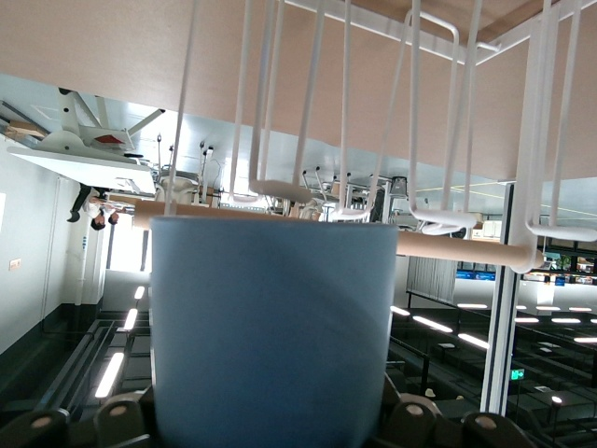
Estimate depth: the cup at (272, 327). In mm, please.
87 mm
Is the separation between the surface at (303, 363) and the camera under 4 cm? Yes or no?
no
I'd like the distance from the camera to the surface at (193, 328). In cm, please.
8.9 cm
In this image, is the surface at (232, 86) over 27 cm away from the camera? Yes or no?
yes
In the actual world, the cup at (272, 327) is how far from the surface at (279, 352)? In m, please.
0.007 m
